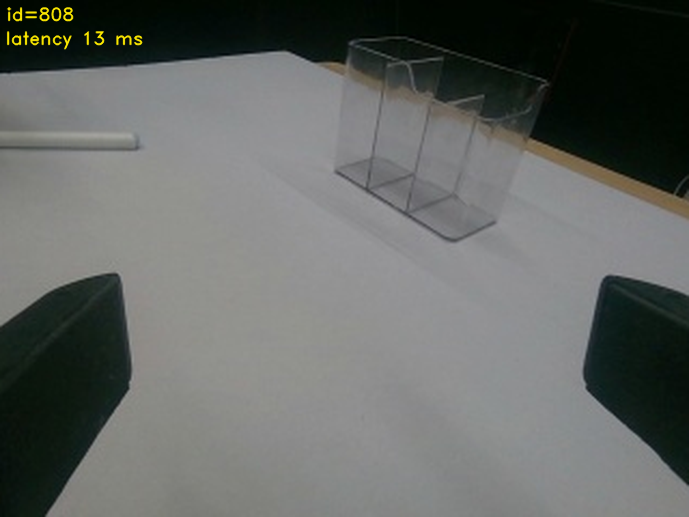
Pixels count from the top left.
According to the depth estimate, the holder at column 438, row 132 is 12 inches from the camera.
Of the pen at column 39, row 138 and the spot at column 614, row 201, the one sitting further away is the spot at column 614, row 201.
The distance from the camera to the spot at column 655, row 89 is 64 inches.
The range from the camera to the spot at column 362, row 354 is 9 inches.
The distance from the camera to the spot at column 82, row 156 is 14 inches.
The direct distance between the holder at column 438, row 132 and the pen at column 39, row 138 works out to 12 inches.
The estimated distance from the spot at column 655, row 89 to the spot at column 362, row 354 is 71 inches.
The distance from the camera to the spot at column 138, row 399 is 7 inches.
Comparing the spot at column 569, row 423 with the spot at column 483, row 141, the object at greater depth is the spot at column 483, row 141.
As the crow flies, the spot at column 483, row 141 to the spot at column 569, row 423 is 6 inches.
